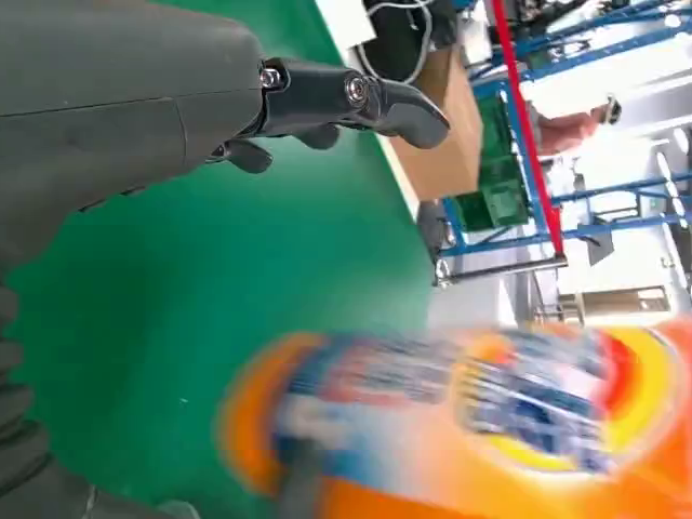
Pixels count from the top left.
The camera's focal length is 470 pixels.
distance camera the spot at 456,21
The camera's distance to the spot at 456,21 comes out to 76 cm.

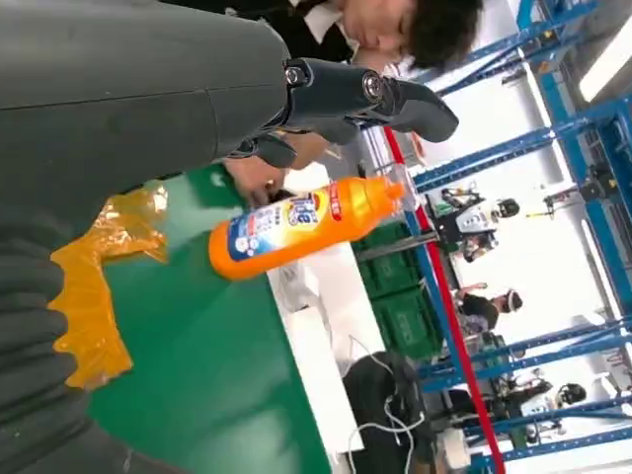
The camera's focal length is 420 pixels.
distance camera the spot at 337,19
The camera's distance to the spot at 337,19 comes out to 93 cm.

